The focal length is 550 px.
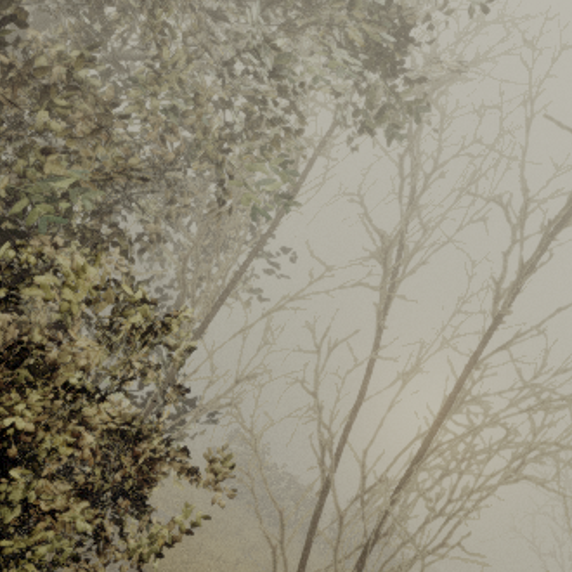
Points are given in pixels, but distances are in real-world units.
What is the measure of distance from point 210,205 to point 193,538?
41.8ft

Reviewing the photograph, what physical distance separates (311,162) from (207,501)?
64.8ft

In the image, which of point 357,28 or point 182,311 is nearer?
point 182,311

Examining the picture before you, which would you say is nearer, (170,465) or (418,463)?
(170,465)

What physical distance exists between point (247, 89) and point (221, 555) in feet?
47.4

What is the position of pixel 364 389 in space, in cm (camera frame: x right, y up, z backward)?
(113, -146, -806)

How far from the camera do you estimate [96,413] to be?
124 inches

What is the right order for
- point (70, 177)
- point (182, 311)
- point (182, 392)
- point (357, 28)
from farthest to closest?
point (357, 28) → point (70, 177) → point (182, 392) → point (182, 311)

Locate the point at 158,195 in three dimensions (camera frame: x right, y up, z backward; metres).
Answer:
(-2.50, 1.80, -10.76)

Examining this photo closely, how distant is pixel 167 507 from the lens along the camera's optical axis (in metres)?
21.3

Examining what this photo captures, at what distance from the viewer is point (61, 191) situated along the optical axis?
5.66 meters

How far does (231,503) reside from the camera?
26.5m

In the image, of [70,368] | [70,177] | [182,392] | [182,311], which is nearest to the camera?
[70,368]

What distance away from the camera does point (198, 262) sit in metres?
8.66

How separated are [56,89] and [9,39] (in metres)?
5.58

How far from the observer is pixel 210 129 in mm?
5850

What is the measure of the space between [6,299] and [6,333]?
146 centimetres

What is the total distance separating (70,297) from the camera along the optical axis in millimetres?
2347

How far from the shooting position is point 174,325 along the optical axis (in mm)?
3175

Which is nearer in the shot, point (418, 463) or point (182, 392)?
point (182, 392)

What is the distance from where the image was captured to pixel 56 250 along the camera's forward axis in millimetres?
4600

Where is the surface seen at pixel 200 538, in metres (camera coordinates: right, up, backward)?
(-2.61, -7.57, -17.09)

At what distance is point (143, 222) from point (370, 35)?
143 inches
